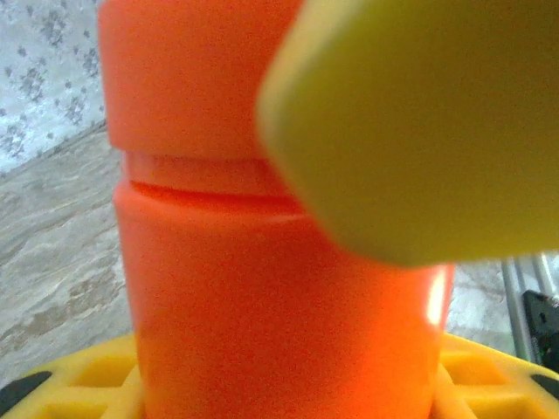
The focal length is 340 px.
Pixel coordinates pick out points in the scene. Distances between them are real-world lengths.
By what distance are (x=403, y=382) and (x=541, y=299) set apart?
55.2cm

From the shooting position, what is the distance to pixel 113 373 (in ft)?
0.23

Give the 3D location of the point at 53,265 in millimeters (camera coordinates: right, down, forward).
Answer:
(-267, 65, 393)

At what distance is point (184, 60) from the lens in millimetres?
42

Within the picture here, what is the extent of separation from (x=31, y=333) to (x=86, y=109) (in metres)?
0.41

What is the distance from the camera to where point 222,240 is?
0.04 meters

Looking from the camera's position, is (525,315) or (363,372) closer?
(363,372)

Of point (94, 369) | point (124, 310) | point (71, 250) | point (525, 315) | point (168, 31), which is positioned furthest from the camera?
point (525, 315)

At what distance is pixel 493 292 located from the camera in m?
0.48

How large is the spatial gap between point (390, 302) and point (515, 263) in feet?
1.97

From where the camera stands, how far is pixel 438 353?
62 millimetres

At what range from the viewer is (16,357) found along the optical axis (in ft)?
1.04

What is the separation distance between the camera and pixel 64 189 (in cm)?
48.5

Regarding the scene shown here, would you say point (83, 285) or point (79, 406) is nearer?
point (79, 406)

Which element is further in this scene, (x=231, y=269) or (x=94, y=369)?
(x=94, y=369)

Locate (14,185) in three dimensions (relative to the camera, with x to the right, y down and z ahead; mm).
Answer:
(-378, -35, 476)

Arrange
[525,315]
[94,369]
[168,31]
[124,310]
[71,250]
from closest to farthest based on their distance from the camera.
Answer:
1. [168,31]
2. [94,369]
3. [124,310]
4. [71,250]
5. [525,315]

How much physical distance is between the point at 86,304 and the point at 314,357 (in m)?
0.39

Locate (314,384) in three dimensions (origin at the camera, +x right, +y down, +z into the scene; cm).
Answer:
(0.4, 2.6, 5.0)

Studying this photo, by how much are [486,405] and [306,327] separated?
0.119 feet

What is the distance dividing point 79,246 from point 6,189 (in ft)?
0.51

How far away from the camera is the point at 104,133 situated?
602mm

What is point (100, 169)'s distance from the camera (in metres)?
0.53
